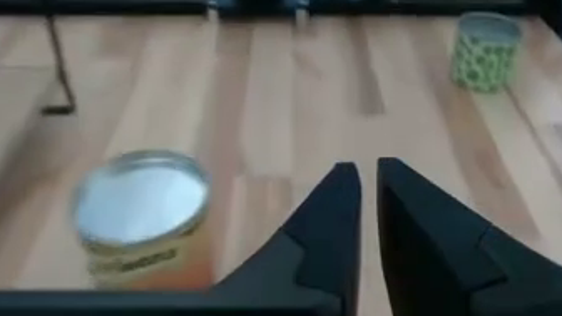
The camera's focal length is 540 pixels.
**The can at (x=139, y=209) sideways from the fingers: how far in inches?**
left by 4 in

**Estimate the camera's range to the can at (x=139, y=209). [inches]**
11 in

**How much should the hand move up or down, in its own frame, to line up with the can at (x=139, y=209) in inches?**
down by 4 in

